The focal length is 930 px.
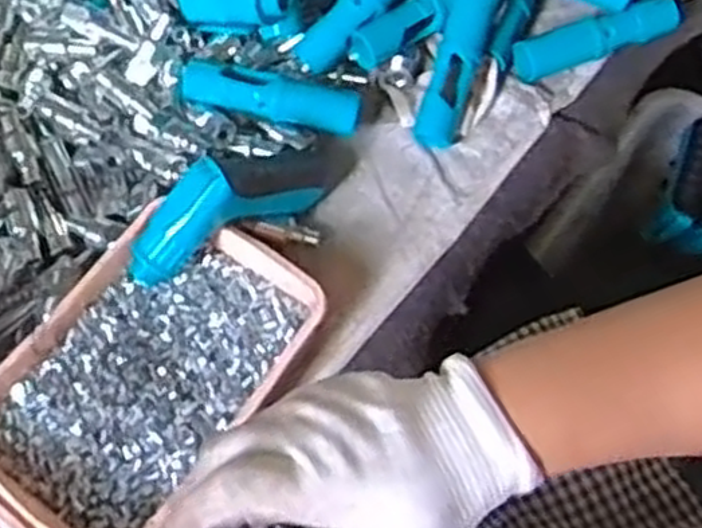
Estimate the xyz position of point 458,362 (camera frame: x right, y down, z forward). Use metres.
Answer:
(0.048, 0.044, 0.424)

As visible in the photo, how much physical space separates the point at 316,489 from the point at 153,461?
0.638ft

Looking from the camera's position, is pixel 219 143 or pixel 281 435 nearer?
pixel 281 435

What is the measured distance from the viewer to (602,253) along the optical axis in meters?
1.068

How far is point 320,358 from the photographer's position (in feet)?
1.882

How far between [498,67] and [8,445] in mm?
417

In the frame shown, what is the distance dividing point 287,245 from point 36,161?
0.592ft

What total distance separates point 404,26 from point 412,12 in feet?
0.040

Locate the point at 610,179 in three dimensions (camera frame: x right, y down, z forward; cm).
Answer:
(28.7, -9.4, 104.1)

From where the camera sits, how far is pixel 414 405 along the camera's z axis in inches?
15.74

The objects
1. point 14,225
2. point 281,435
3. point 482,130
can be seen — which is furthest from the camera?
point 482,130

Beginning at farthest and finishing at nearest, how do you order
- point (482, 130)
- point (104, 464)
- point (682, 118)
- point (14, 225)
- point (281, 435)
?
point (682, 118) > point (482, 130) > point (14, 225) > point (104, 464) > point (281, 435)

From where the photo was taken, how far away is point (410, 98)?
0.661 meters

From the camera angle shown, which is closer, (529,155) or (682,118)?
(529,155)

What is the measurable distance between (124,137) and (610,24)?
35.4cm

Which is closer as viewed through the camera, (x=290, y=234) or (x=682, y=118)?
(x=290, y=234)

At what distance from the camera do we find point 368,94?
2.185ft

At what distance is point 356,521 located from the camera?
375mm

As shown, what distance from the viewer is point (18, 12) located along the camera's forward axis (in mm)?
624

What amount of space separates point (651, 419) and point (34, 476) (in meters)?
0.336

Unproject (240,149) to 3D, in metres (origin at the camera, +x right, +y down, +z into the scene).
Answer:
(-0.076, -0.079, 0.636)

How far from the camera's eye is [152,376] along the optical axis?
555 mm

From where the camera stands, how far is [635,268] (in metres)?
1.090
